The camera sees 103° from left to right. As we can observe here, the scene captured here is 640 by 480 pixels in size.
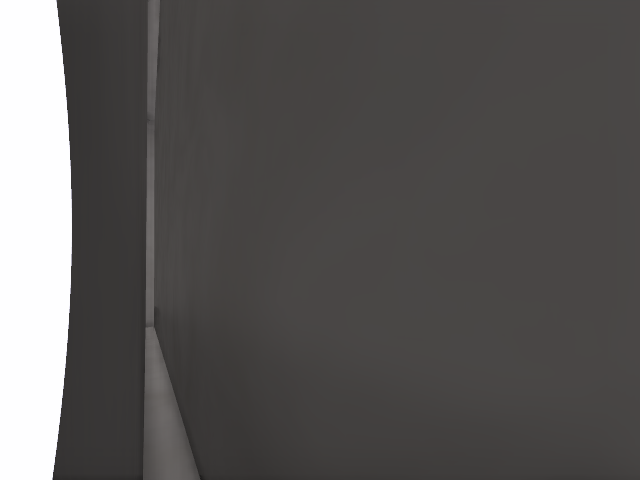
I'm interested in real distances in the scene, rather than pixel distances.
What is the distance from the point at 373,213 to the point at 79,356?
4.93 inches

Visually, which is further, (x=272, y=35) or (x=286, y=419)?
(x=272, y=35)

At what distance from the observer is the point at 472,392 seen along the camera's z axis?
92 mm

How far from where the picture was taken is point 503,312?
0.275ft

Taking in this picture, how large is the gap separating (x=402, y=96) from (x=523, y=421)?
13.0cm

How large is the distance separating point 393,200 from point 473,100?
0.156 feet

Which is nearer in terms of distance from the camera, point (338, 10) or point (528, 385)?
point (528, 385)

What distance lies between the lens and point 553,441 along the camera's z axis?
73mm

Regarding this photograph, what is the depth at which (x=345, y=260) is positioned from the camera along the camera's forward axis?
0.494 feet

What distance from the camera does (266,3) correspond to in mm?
254

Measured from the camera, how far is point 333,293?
16.0 centimetres

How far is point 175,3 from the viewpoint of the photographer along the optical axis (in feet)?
3.626

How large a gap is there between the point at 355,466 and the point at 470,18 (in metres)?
0.214

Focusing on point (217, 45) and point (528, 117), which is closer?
point (528, 117)

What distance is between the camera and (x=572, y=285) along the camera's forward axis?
70 mm

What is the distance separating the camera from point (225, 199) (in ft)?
1.251

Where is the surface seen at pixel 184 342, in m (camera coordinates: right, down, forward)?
(-0.408, 0.309, 0.776)

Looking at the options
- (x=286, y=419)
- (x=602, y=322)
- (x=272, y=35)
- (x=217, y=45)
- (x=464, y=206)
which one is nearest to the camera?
(x=602, y=322)

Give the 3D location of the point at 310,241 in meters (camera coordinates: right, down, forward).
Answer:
(-0.007, 0.001, 0.183)

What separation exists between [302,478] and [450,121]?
248 millimetres

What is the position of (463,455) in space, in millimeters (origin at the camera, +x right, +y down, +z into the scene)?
(52, 79, 94)

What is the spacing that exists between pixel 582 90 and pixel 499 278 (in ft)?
0.184

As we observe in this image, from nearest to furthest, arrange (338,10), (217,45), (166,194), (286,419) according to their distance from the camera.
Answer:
(338,10) → (286,419) → (217,45) → (166,194)
